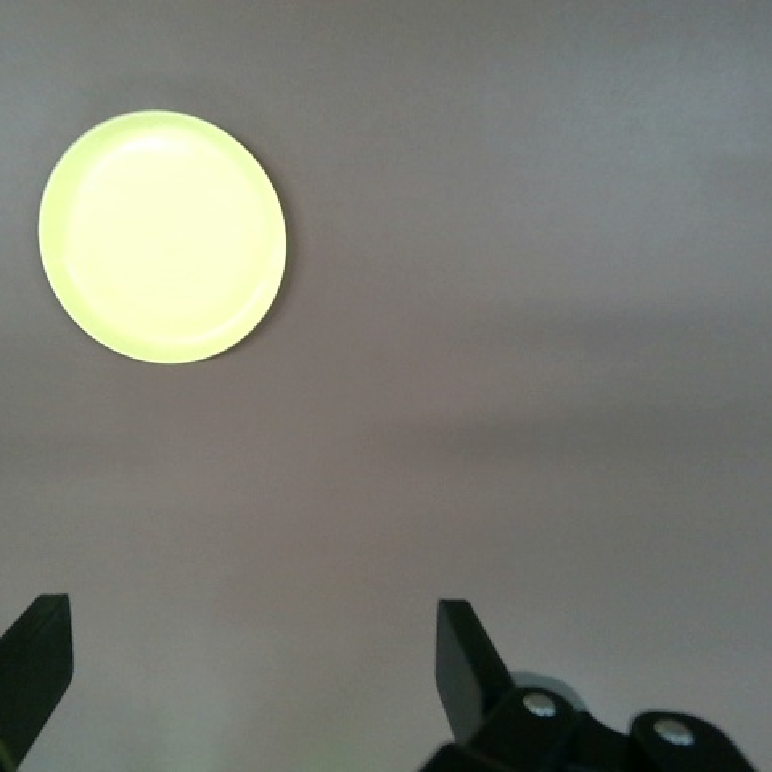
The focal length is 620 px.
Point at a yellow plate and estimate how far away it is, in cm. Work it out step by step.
Position in the image: (161, 234)
Endpoints: (105, 121), (220, 353)
Span in the image = √((220 - 105)² + (353 - 121)²) = 259 px
True span ≈ 18.8 cm
Depth = focal length × true span / span in the image = 620 × 18.8 / 259 = 45.0 cm
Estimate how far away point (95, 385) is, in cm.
51.6
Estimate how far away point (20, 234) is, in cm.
48.2
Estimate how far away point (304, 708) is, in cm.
60.8
